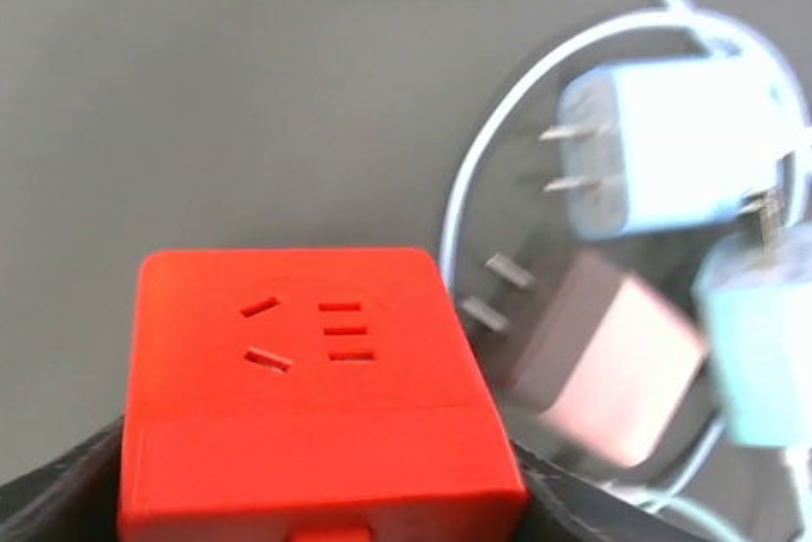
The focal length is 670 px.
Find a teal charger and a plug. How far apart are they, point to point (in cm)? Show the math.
Teal charger: at (771, 303), depth ≈ 15.1 cm
Plug: at (588, 349), depth ≈ 15.9 cm
Gap in the image plane ≈ 4.1 cm
Depth gap = 15.9 − 15.1 = 0.8 cm
Total distance = √(gap in the image plane² + depth gap²) = √(4.1² + 0.8²) = 4.2 cm
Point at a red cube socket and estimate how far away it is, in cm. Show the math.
Location: (323, 494)
Edges: (123, 467), (511, 456)
Size in the image = √((511 − 123)² + (467 − 456)²) = 388 px
Real size ≈ 5.7 cm
Distance from the camera = focal length × real size ÷ size in the image = 670 × 5.7 ÷ 388 = 9.8 cm
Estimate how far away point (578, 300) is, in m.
0.16
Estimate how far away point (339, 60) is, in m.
0.17
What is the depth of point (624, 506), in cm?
9.5
